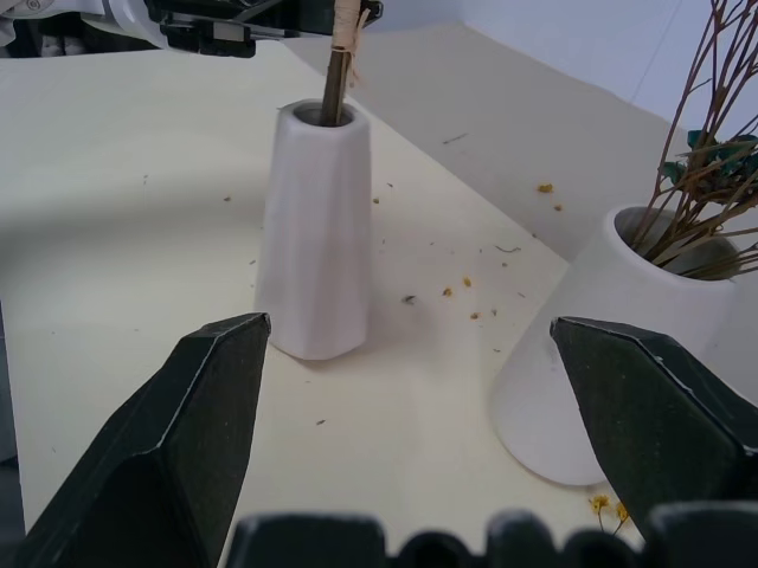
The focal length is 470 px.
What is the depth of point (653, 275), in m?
0.175
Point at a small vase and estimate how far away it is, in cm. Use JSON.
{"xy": [312, 289], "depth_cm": 26.3}
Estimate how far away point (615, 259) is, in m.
0.187
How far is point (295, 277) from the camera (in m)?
0.261
